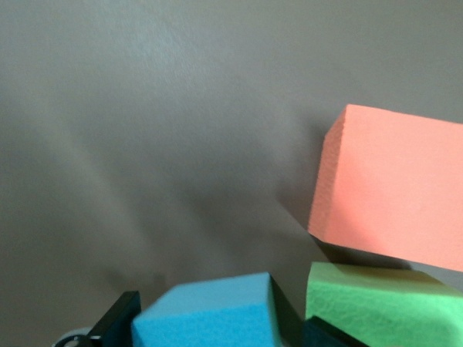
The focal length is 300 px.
1. Break down the path from the hand to the orange block at (403, 189) into its three gripper-frame parts. [cm] No need to be exact.
right by 7 cm, up by 6 cm, back by 4 cm
2. Right or left: which way to slide the gripper toward the green block at (388, 308)?
right
3. How far is the green block at (388, 308) from where the picture was taken? [cm] No need to be exact.
approx. 12 cm
4. how far away is the blue block at (214, 324) from the camera in this shot
[cm] No need to be exact.
approx. 12 cm
